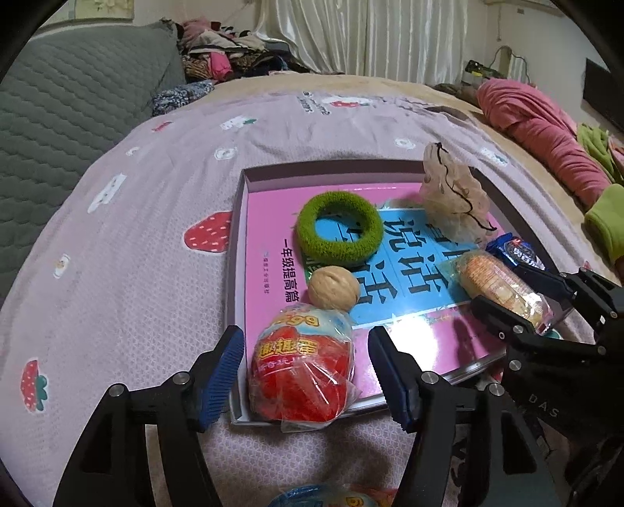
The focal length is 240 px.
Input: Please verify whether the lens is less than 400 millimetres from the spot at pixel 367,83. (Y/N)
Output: N
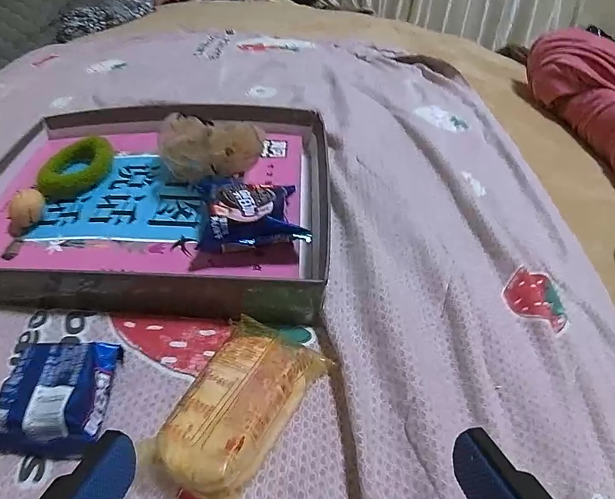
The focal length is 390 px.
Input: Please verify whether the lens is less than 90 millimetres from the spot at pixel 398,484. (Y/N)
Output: N
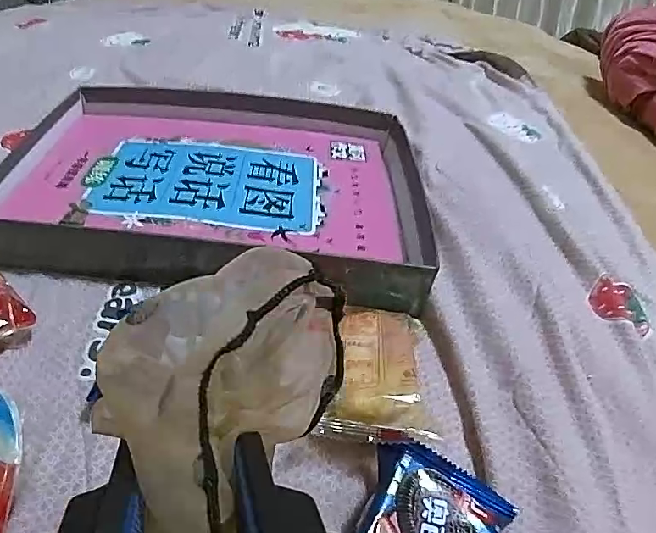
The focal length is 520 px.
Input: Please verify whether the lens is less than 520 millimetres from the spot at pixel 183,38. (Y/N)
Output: N
